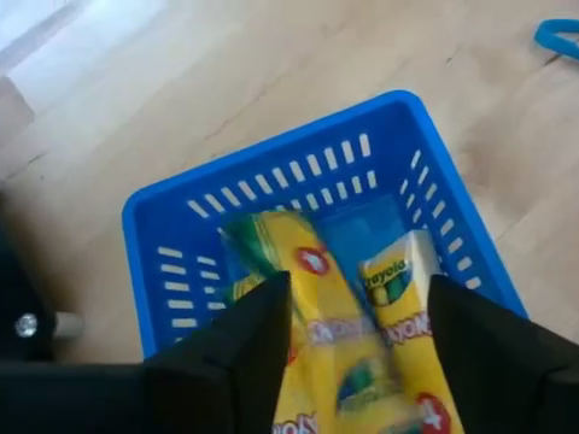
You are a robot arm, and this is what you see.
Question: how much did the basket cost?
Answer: can't tell from the photo

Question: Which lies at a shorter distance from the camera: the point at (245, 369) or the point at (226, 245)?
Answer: The point at (245, 369)

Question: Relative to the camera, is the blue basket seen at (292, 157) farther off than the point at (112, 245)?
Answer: No

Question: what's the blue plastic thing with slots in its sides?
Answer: a basket

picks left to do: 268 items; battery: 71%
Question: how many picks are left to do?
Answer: 268 items

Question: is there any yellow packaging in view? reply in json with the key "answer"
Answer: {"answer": "yes"}

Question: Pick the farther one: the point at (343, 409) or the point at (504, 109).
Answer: The point at (504, 109)

